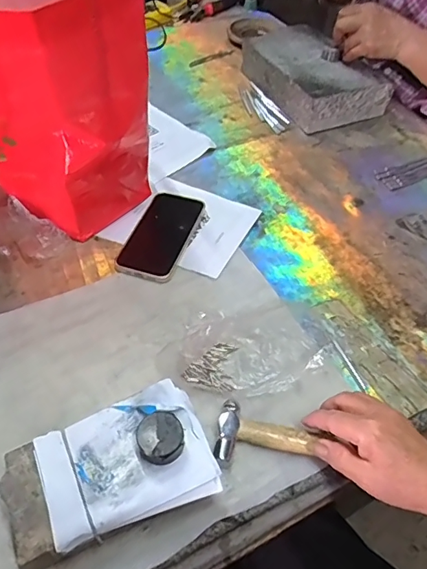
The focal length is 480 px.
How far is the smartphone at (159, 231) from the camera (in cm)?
61.9
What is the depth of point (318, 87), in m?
0.815
